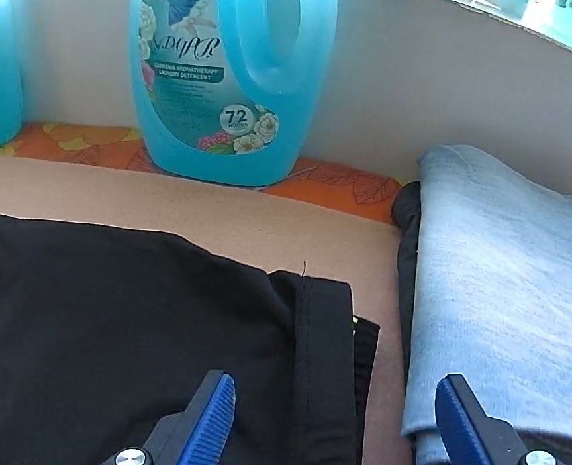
In camera coordinates, the spot at pixel [277, 266] has a depth of 27.1 cm.
The camera sees the spot at pixel [118, 307] at a depth of 22.1 cm.
The z-distance from the camera to the spot at pixel [202, 291] is 22.9 cm.
The picture puts the spot at pixel [59, 313] at a depth of 21.0 cm.
